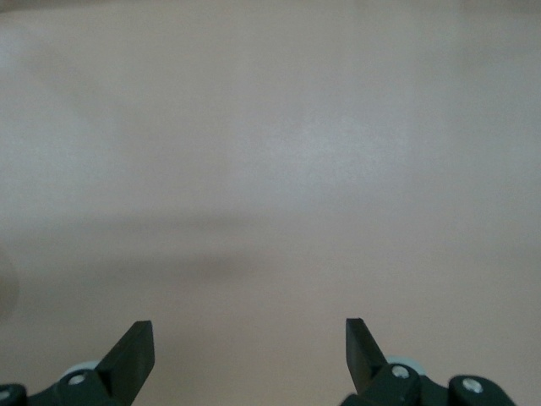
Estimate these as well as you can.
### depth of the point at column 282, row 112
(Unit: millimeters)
602 mm

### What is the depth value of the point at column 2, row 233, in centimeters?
61.3 cm

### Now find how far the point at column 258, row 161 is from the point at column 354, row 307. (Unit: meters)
0.335 m

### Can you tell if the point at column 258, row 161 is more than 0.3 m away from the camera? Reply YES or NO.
YES

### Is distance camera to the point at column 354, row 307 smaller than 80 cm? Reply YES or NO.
YES

